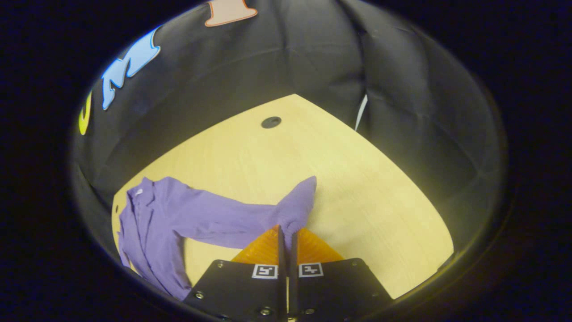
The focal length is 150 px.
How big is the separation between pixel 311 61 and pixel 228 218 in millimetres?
475

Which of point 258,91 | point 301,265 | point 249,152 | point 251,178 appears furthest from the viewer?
point 258,91

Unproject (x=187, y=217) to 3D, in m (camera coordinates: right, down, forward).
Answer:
(-0.167, 0.101, 0.184)

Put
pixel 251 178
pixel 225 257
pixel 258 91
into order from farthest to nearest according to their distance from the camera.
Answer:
pixel 258 91, pixel 251 178, pixel 225 257

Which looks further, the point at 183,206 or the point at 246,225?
the point at 183,206

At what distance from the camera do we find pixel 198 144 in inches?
13.52

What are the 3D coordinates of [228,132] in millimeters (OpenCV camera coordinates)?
(-150, -93, 338)

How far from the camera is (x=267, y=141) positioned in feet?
0.903

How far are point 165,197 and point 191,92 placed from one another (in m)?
0.330

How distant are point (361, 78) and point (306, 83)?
200 millimetres

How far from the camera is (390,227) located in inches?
4.78

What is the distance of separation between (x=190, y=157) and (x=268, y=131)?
0.217 m

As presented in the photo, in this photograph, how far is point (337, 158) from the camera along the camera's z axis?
21.1 cm

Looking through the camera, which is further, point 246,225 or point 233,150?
point 233,150

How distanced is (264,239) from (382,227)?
13.4 centimetres

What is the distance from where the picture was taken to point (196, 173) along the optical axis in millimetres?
260

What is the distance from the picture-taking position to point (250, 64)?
11.93 inches

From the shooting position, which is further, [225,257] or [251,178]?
[251,178]

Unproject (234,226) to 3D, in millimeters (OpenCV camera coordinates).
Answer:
(-68, 92, 163)

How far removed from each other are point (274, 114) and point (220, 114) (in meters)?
0.192

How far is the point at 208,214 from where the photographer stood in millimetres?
181

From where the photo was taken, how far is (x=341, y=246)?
126 millimetres

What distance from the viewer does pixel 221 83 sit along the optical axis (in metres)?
0.323
